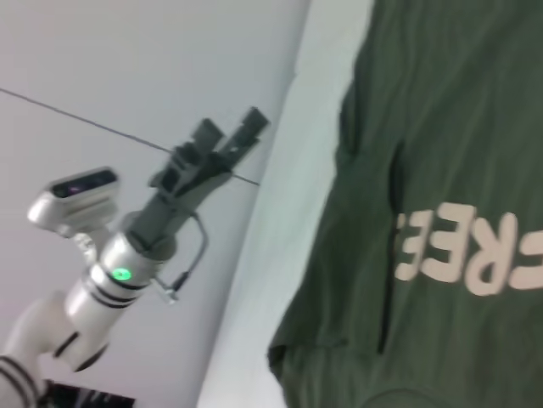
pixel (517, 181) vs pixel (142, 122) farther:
Pixel (142, 122).
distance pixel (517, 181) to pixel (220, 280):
66.9 cm.
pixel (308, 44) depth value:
86.8 cm.
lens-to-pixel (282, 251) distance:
69.0 cm.
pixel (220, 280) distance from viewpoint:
91.3 cm.
